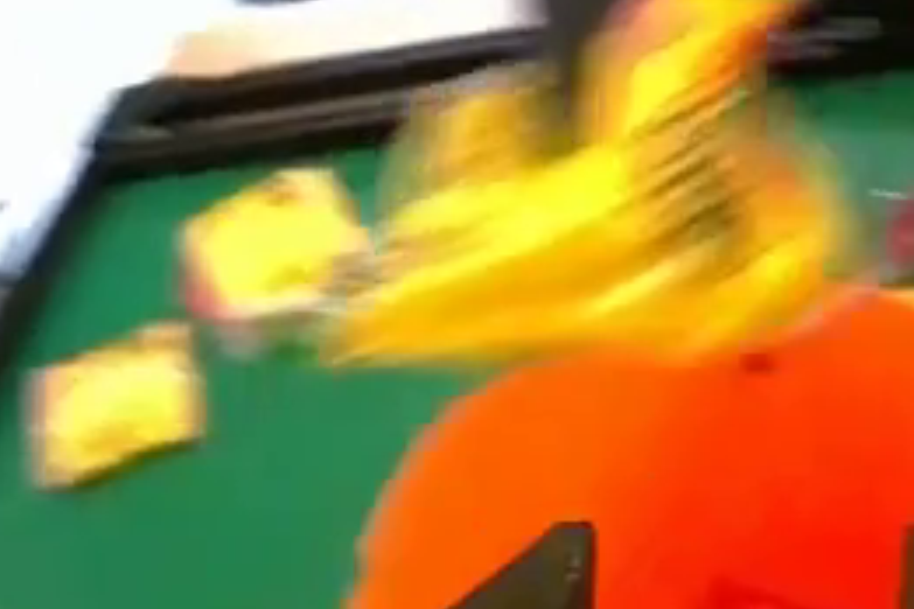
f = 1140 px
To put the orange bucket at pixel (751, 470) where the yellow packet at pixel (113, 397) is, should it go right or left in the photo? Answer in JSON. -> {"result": "left"}
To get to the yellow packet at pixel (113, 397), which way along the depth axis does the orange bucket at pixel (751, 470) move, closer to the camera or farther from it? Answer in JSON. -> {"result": "farther"}
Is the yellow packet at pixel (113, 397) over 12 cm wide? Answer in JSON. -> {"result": false}
